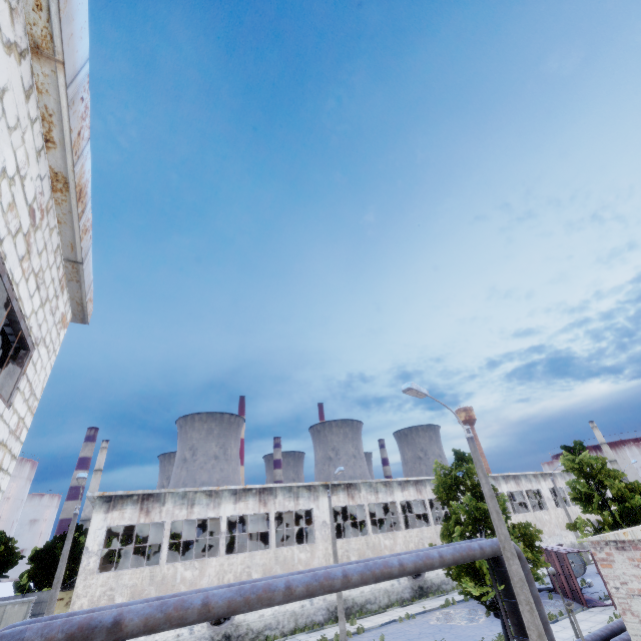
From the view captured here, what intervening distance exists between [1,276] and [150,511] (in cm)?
2604

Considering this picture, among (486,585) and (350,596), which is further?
(350,596)

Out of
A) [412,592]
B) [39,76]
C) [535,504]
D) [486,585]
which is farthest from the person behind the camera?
[535,504]

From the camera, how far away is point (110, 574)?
2095 centimetres

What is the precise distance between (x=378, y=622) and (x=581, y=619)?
13441mm

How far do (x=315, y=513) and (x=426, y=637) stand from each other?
1157 centimetres

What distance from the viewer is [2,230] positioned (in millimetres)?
3582

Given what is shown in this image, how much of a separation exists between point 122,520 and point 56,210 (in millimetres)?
25642

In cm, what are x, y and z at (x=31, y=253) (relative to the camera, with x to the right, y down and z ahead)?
(-401, -92, 445)

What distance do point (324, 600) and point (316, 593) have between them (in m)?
22.3

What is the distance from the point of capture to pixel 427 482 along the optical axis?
120ft

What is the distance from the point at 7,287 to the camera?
13.2 feet

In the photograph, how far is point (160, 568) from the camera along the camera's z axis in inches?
876

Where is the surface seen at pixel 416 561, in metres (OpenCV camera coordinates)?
(3.28, 8.25, 10.98)

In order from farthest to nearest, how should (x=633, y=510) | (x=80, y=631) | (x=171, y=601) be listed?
(x=633, y=510) > (x=171, y=601) > (x=80, y=631)

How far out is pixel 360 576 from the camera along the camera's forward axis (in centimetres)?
988

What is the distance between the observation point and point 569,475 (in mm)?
49969

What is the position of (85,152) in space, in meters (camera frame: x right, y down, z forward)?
(-3.51, -2.51, 4.79)

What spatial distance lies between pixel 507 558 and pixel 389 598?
2601 cm

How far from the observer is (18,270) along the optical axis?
416cm

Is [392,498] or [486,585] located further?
[392,498]

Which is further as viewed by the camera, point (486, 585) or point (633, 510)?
point (633, 510)

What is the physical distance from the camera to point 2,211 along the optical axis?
3502 millimetres
